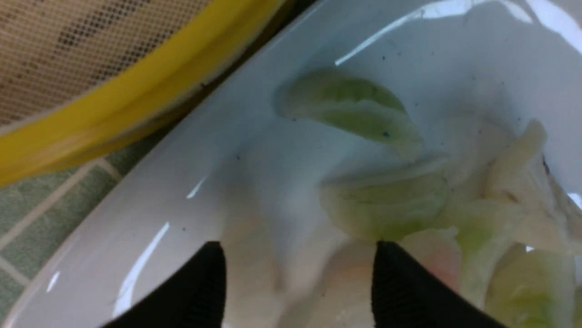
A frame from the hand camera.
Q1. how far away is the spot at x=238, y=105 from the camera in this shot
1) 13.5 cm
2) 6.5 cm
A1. 1

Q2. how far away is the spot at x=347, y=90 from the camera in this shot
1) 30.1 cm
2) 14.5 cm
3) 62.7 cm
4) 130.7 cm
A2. 2

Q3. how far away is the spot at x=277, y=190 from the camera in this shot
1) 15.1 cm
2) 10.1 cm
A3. 1

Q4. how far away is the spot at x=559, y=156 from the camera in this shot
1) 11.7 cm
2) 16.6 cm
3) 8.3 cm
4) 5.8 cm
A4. 2

